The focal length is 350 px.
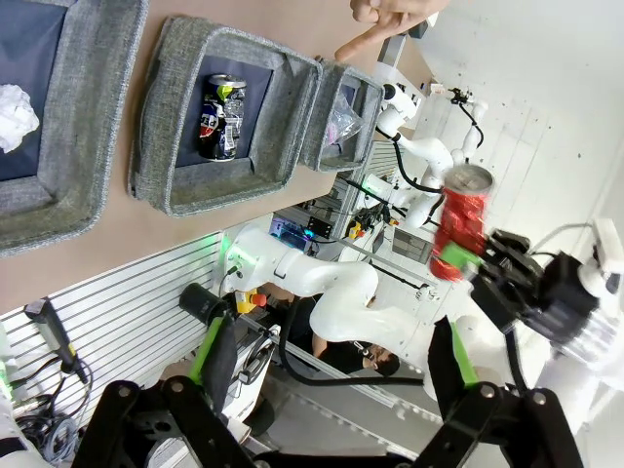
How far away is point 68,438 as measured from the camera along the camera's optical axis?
0.566 meters

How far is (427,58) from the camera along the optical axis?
3.023 meters

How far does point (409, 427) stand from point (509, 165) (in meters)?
2.587

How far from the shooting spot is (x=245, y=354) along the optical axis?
45.45 inches

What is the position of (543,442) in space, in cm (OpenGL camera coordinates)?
(6.0, -5.4, -6.9)

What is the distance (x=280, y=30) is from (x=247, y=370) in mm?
1037

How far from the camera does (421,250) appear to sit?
281.5cm

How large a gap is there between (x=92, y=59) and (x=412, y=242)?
2791 mm

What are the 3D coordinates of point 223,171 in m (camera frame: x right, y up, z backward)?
(-0.149, 0.108, -0.544)

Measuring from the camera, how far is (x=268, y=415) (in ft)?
9.179

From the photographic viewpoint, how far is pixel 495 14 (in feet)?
8.338

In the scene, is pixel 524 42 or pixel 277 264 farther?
pixel 524 42

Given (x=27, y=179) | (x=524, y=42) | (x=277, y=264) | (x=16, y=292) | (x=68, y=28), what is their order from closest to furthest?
1. (x=68, y=28)
2. (x=27, y=179)
3. (x=16, y=292)
4. (x=277, y=264)
5. (x=524, y=42)

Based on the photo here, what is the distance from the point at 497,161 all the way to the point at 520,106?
1.879 ft

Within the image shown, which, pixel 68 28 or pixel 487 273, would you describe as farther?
pixel 487 273

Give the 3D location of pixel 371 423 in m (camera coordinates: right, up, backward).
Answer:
(0.494, -1.666, -2.880)

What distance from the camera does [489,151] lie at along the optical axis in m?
2.953

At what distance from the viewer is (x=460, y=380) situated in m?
0.103

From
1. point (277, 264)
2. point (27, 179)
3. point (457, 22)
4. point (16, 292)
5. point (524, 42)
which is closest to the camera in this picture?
point (27, 179)

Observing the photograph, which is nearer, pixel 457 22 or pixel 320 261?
pixel 320 261

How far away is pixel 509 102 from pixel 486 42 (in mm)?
621

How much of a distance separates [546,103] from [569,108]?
9.40 inches

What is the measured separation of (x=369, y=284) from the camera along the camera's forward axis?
90.3cm
